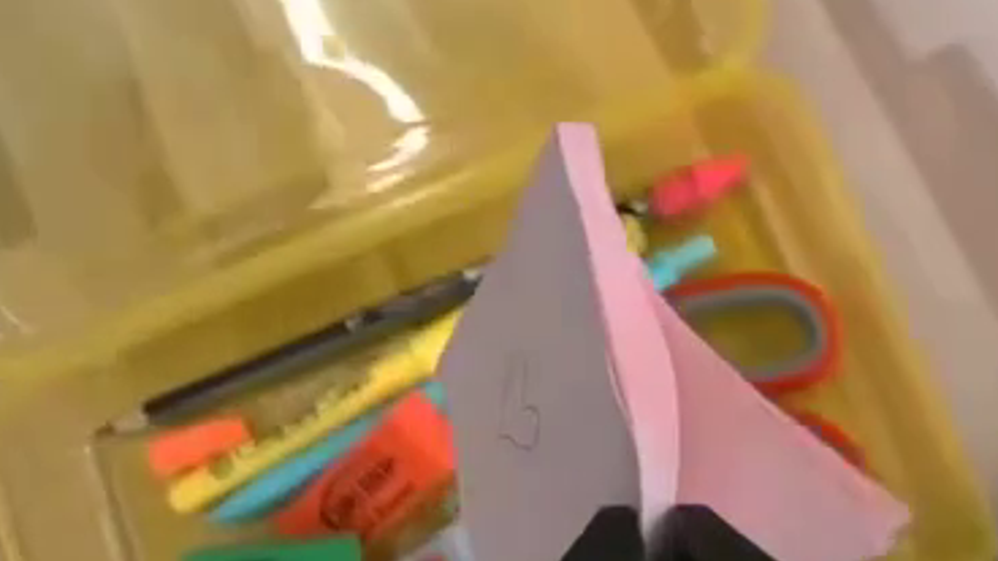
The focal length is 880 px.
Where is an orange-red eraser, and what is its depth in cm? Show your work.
Position in the image: (378, 489)
Edge pixels: (344, 456), (405, 522)
Span in the image = sqrt((405 - 344)^2 + (522 - 456)^2) = 90 px
Actual span ≈ 2.2 cm
Depth = focal length * actual span / span in the image = 880 * 2.2 / 90 = 21.5 cm
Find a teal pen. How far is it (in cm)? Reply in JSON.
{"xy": [690, 256], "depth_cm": 21.4}
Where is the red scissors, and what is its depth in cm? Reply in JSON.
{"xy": [752, 288], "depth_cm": 21.2}
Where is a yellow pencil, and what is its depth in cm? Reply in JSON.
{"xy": [408, 367], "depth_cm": 21.5}
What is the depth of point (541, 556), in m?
0.127
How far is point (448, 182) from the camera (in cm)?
23.5
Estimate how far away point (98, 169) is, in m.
0.246
